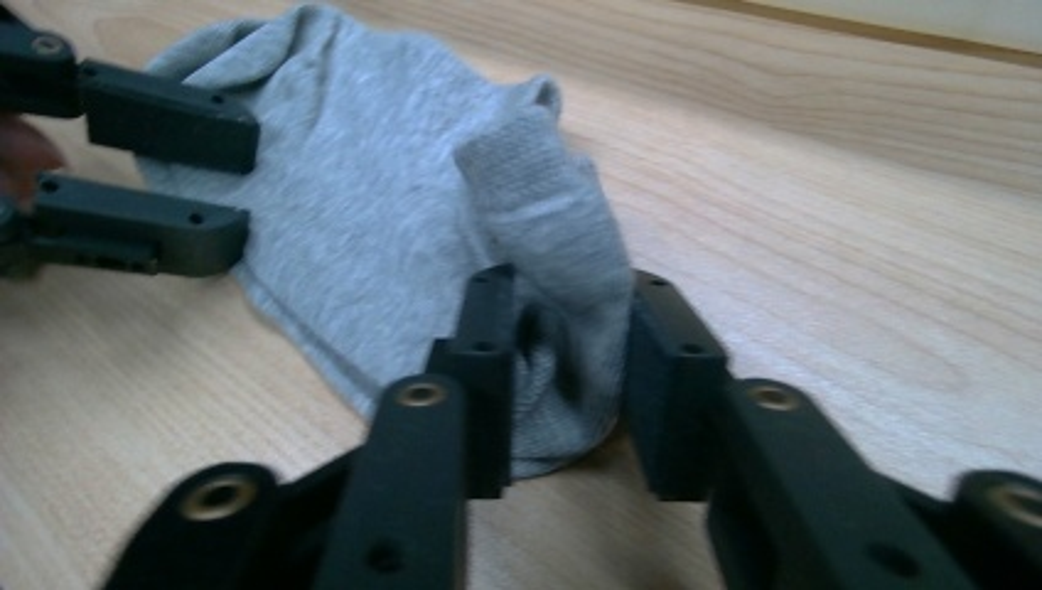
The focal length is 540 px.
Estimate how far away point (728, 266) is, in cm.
11.6
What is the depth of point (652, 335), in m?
0.08
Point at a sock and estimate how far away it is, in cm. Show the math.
Pixel: (367, 197)
Endpoints: (283, 332), (559, 91)
Span in the image = sqrt((559 - 283)^2 + (332 - 91)^2) = 366 px
Real span: about 8.8 cm
Distance = focal length * real span / span in the image = 540 * 8.8 / 366 = 13.0 cm
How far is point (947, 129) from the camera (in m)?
0.12
